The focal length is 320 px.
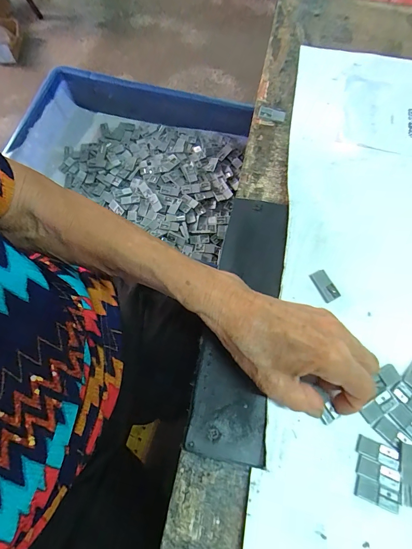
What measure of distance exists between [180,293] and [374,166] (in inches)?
9.53

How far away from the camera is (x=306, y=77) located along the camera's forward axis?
362 mm

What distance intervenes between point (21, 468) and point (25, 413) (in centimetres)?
3.5

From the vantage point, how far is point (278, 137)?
0.332 meters

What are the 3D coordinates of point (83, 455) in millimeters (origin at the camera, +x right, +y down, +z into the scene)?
(-107, 159, 281)

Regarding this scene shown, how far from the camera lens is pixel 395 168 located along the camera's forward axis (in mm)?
318

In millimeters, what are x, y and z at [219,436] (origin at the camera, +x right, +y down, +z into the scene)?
(9, 115, 226)

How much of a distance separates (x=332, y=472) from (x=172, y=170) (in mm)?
438

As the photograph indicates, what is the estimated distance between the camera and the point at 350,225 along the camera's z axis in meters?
0.299

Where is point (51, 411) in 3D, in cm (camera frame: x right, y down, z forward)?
(-11.5, 10.1, 23.7)

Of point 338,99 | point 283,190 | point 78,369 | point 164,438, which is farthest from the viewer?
point 164,438

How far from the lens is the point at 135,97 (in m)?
0.543

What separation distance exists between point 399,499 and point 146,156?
1.713 ft

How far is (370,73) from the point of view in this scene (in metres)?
0.363

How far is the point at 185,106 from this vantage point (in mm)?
513

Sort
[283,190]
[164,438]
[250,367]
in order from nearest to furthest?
1. [250,367]
2. [283,190]
3. [164,438]

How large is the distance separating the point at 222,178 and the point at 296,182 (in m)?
0.222

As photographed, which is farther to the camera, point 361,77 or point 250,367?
point 361,77

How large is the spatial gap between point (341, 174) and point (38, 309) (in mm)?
299

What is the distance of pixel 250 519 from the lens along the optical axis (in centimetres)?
21.3

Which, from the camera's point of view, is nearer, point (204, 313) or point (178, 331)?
point (204, 313)

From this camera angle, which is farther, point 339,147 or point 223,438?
point 339,147

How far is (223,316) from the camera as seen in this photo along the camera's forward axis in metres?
0.208
